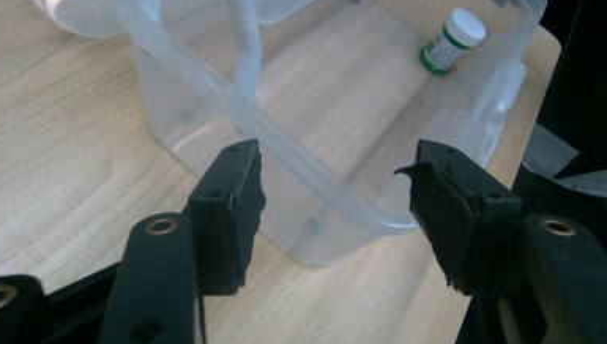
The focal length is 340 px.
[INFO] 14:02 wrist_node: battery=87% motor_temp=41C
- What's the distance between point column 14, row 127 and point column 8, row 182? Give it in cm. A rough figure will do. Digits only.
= 4
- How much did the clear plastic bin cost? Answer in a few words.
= Can't tell from the photo.
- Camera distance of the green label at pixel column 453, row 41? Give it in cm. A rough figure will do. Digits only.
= 33
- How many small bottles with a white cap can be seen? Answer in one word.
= One
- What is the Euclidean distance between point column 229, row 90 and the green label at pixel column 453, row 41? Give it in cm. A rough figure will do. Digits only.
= 28
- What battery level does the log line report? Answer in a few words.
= 87%
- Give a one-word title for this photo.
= Gripper
